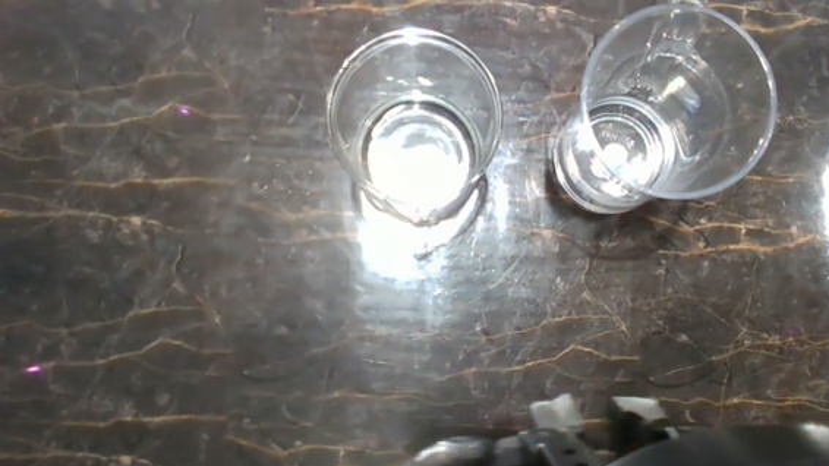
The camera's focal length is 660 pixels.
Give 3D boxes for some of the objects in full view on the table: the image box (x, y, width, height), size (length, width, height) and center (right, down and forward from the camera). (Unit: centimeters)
1. clear drinking glass: [552, 4, 226, 210], [9.0, 9.0, 12.8], [12.5, -5.5, 36.6] cm

